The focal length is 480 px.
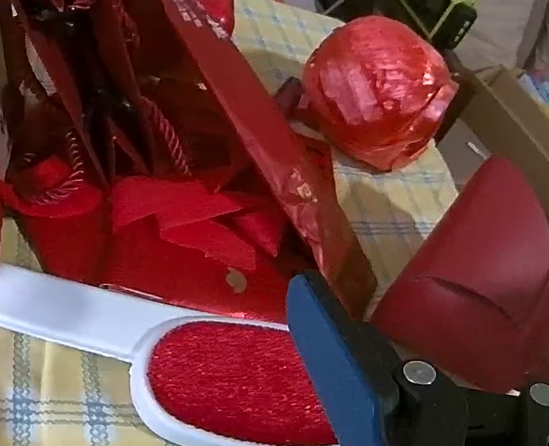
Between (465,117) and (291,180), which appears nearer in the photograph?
(291,180)

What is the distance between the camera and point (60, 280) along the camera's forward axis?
174 millimetres

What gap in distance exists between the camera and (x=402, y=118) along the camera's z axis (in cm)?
28.4

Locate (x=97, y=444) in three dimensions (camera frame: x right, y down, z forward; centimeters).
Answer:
(-6.0, 8.6, 15.9)

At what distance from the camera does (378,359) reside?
89 millimetres

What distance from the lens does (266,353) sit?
0.604 ft

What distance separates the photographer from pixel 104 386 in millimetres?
174

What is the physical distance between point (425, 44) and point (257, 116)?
0.147 m

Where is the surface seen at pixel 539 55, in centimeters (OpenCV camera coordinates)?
(85.4, -45.2, 125.0)

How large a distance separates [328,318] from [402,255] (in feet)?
0.730

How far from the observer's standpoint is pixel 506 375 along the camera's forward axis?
22.1 cm

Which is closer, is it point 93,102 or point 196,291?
point 93,102

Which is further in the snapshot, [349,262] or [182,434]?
[349,262]

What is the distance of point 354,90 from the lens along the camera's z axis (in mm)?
286

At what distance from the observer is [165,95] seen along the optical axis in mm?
216

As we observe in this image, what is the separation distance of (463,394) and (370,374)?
0.019m

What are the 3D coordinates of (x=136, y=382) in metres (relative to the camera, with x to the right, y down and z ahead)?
(-0.047, 0.059, 0.163)

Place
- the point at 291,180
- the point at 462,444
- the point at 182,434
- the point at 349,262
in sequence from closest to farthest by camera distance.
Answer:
the point at 462,444 → the point at 182,434 → the point at 291,180 → the point at 349,262

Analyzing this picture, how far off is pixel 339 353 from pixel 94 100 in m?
0.145

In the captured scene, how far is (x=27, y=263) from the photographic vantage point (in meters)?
0.184

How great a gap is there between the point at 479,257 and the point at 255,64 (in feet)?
0.757

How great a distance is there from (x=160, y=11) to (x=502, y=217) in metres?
0.206

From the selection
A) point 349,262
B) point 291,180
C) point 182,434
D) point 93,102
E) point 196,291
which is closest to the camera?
point 182,434
